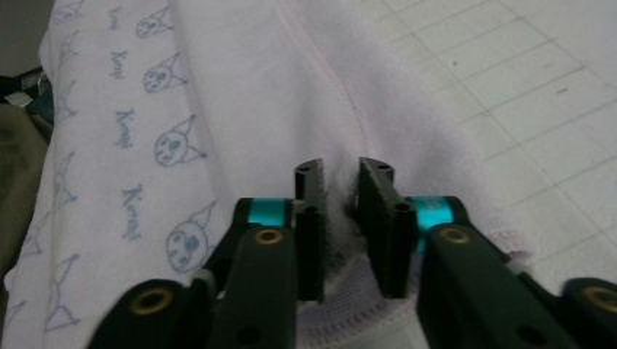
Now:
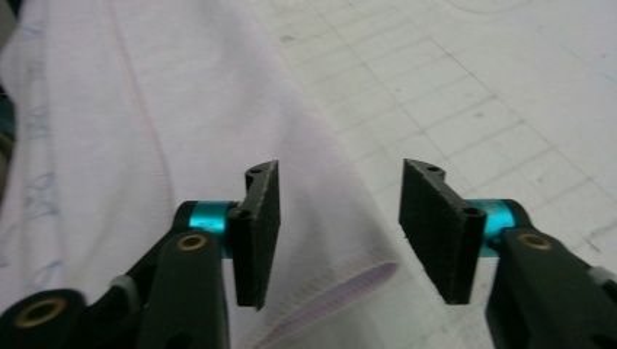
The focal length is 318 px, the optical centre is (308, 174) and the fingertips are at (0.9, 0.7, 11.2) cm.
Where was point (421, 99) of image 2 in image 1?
[485, 73]
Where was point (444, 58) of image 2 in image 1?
[514, 23]
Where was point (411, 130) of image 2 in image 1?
[473, 110]
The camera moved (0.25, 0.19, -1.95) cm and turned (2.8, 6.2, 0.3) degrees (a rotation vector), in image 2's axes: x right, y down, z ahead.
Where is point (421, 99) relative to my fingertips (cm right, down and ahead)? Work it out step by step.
In image 1: (485, 73)
Lens distortion: small
Without the rotation = (485, 73) rotated by (-2.8, -6.2, -0.3) degrees = (440, 94)
Parallax in x = 440 − 421 = 19 px
Pixels from centre = 440 − 308 = 132 px
Depth = (focal length × move right − pixels from centre × move ahead) / parallax = (318 × 0.25 − 132 × (-1.95)) / 19 = (79.5 − (-257.4)) / 19 = 336.9 / 19 = 17.7 cm
Right of the camera = (x − centre x) × depth / focal length = (421 − 308) × 17.7 / 318 = 6.3 cm
Down from the camera = (y − centre y) × depth / focal length = (99 − 174) × 17.7 / 318 = -4.2 cm
Offset = (right, down, depth) − fingertips = (6.3, -4.2, 17.7) − (0.9, 0.7, 11.2) = (5.4, -4.9, 6.5) cm
Is that point where the fingertips would close? no
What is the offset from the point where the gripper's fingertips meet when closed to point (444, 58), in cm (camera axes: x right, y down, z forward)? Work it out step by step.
In image 1: (514, 23)
Lens distortion: small
Without the rotation = (514, 23) rotated by (-2.8, -6.2, -0.3) degrees = (464, 49)
Parallax in x = 464 − 444 = 20 px
Pixels from centre = 464 − 308 = 156 px
Depth = (focal length × move right − pixels from centre × move ahead) / parallax = (318 × 0.25 − 156 × (-1.95)) / 20 = (79.5 − (-304.2)) / 20 = 383.7 / 20 = 19.2 cm
Right of the camera = (x − centre x) × depth / focal length = (444 − 308) × 19.2 / 318 = 8.2 cm
Down from the camera = (y − centre y) × depth / focal length = (58 − 174) × 19.2 / 318 = -7.0 cm
Offset = (right, down, depth) − fingertips = (8.2, -7.0, 19.2) − (0.9, 0.7, 11.2) = (7.3, -7.7, 8.0) cm
Is that point where the fingertips would close? no
